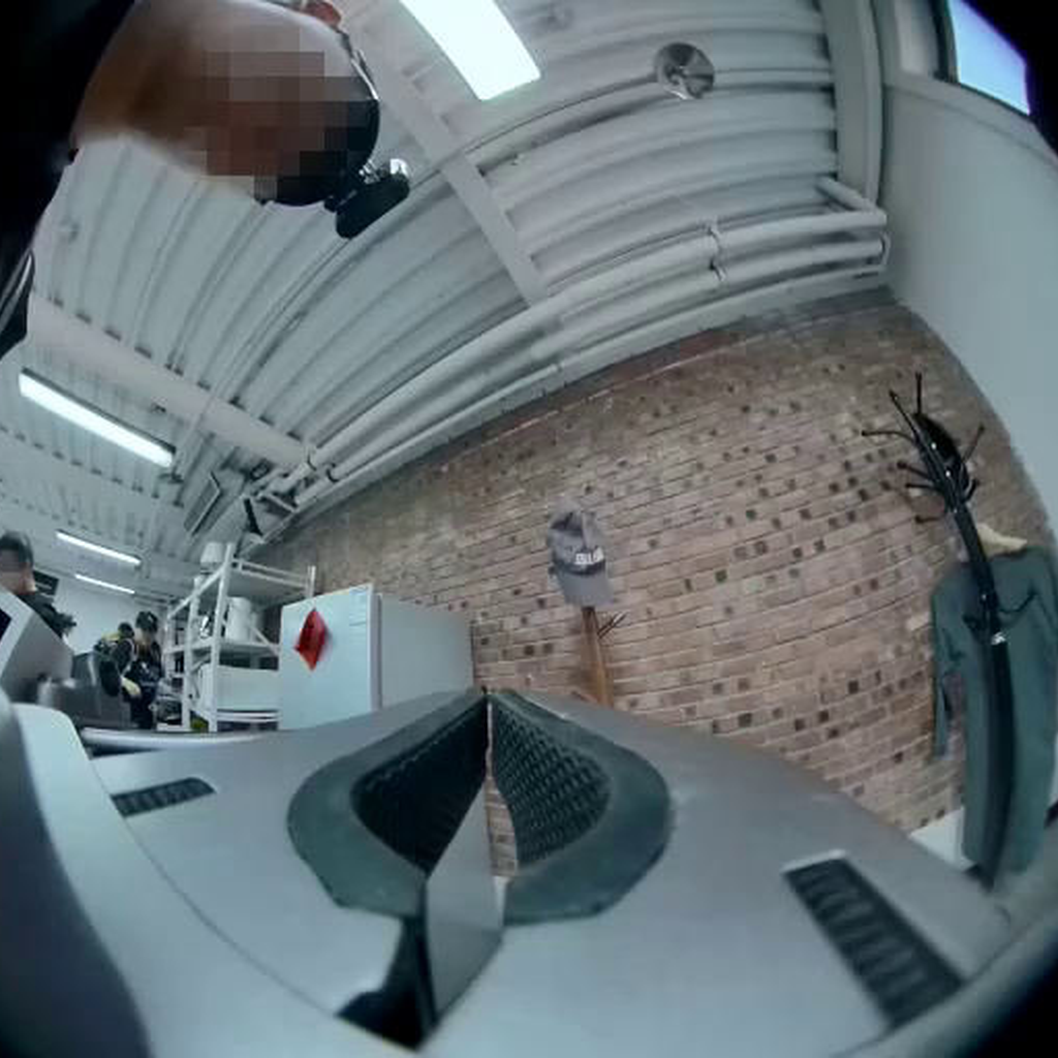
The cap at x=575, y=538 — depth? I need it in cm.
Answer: Roughly 73.2 cm.
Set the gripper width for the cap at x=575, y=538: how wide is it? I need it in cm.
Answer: About 12.3 cm.
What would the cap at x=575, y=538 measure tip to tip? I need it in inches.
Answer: It's about 10.5 in long.
